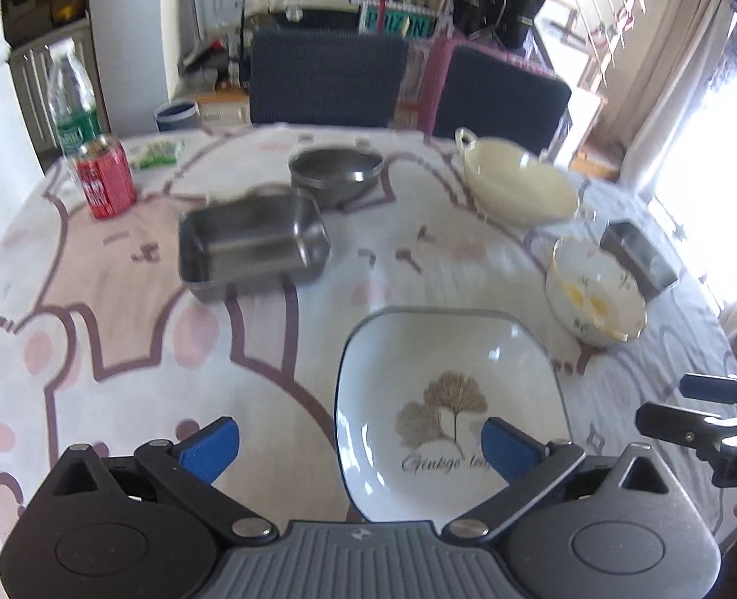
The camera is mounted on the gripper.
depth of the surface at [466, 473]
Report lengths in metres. Roughly 0.260 m from the viewpoint.
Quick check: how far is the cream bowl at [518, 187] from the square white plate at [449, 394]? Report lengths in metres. Best guess: 0.382 m.
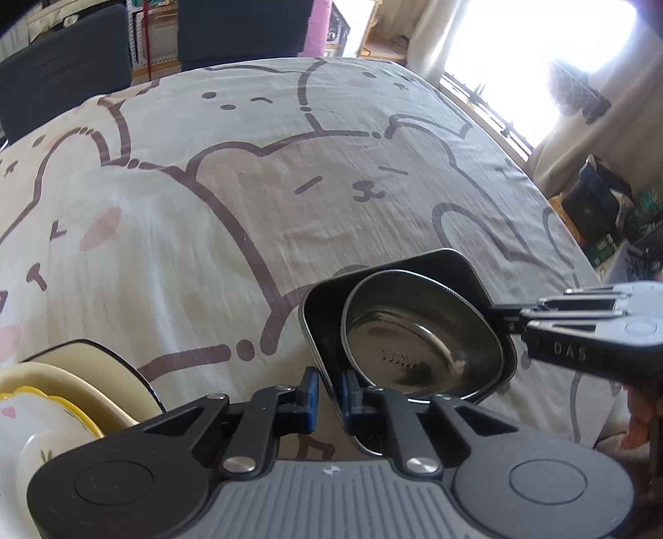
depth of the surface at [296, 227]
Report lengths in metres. Roughly 0.252 m from the viewpoint.
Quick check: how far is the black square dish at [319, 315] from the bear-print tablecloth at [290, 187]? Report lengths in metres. Best guess: 0.153 m.
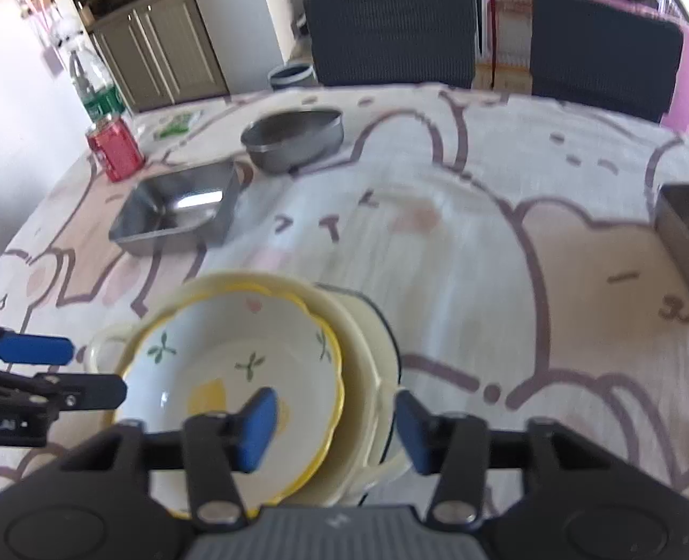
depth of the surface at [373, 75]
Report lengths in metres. Roughly 0.874 m from the viewpoint.
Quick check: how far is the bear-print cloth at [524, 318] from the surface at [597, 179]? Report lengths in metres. Best guess: 0.214 m.
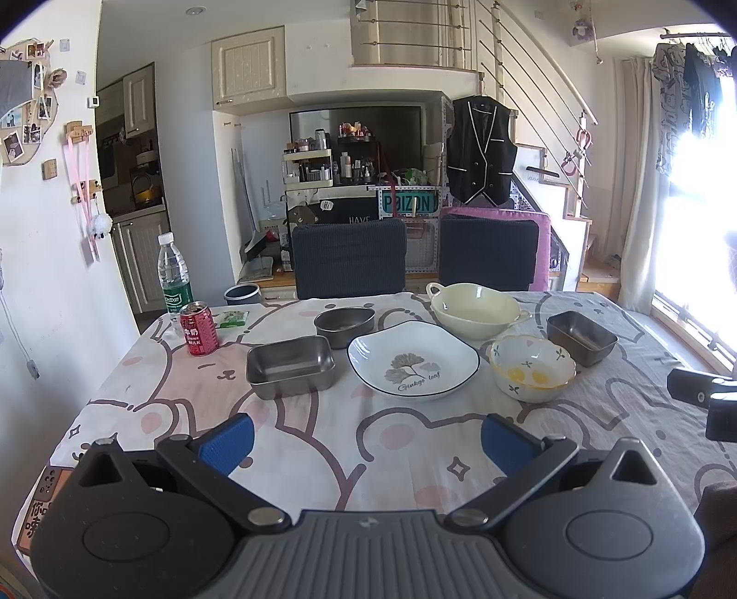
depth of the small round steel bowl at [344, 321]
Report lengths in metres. Roughly 0.670 m from the viewpoint.
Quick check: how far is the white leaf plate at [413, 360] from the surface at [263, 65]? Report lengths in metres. Best guess: 2.047 m.
